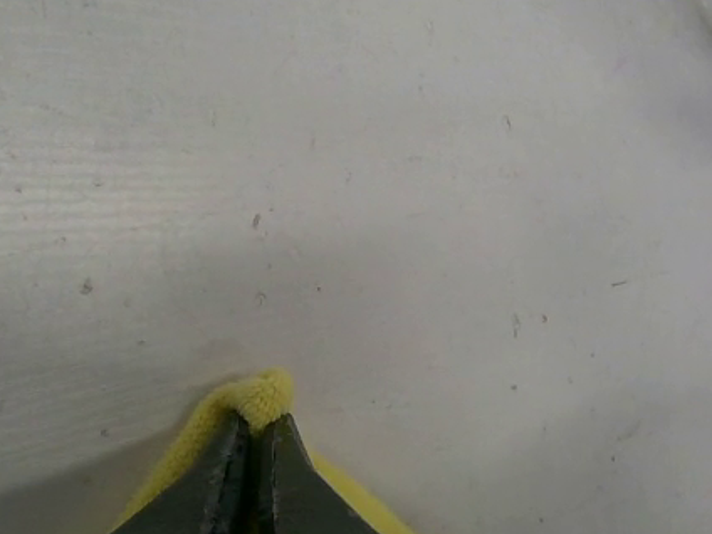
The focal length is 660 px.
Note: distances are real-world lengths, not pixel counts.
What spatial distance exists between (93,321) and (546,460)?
161mm

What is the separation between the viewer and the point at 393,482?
0.181 m

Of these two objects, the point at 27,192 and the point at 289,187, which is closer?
the point at 27,192

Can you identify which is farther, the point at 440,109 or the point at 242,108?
the point at 440,109

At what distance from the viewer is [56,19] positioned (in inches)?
5.18

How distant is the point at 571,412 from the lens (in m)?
0.234

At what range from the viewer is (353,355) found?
0.175 metres

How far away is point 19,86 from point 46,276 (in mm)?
38

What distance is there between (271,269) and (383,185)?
4.4 centimetres

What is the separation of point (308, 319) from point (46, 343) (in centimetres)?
6.4

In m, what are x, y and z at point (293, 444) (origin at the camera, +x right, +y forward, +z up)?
(-0.012, 0.120, -0.033)

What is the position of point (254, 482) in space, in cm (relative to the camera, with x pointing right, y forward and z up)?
(-1.6, 9.9, -3.4)

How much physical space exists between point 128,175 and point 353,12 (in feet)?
0.264

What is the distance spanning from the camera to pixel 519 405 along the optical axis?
0.217 metres

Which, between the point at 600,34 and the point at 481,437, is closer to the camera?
the point at 481,437

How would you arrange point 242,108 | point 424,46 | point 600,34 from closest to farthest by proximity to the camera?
1. point 242,108
2. point 424,46
3. point 600,34

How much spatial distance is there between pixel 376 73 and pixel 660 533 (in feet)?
0.717

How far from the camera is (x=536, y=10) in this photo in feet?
0.760

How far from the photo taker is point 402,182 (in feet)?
0.620

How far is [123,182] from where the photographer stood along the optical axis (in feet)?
0.454

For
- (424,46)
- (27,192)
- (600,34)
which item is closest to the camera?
(27,192)

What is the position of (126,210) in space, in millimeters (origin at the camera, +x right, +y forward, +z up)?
(-49, 138, 12)

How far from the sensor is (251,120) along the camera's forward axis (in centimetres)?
15.9
